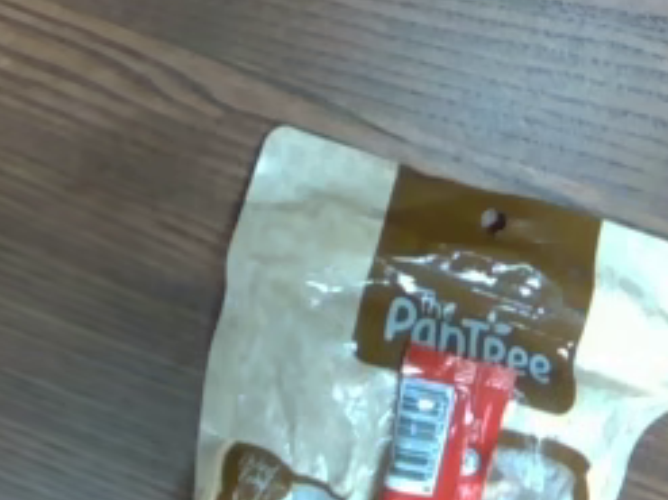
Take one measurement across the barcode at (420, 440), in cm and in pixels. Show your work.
True size ≈ 3.3 cm
Edges: (412, 494), (429, 382)
Size in the image = √((429 − 412)² + (494 − 382)²) = 113 px
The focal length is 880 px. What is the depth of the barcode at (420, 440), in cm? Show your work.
Depth = focal length × true size / size in the image = 880 × 3.3 / 113 = 25.7 cm
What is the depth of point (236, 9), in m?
0.287
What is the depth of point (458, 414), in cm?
25.8
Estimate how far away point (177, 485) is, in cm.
29.1
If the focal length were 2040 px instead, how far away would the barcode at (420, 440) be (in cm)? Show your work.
Depth = focal length × true size / size in the image = 2040 × 3.3 / 113 = 59.6 cm
